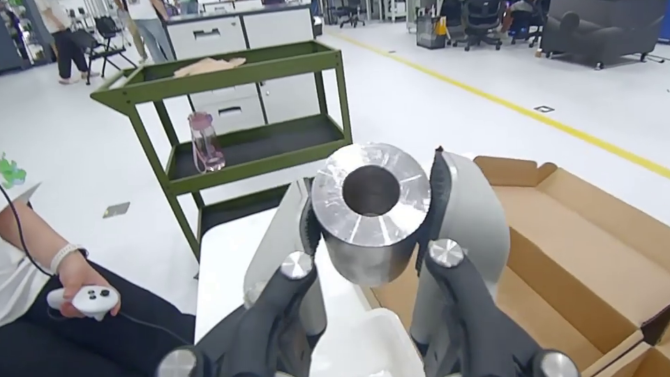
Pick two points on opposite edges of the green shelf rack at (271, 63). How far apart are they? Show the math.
True size ≈ 66.2 cm
Edge pixels: (152, 168), (334, 49)
Apparent size = √((334 − 152)² + (168 − 49)²) = 217 px
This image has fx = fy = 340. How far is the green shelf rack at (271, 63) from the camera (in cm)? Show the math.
Distance = focal length × true size ÷ apparent size = 340 × 66.2 ÷ 217 = 103.7 cm
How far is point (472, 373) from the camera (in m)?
0.062
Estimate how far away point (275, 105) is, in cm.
193.2
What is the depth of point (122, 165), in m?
2.181
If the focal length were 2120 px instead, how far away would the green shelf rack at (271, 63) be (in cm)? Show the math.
Distance = focal length × true size ÷ apparent size = 2120 × 66.2 ÷ 217 = 646.7 cm
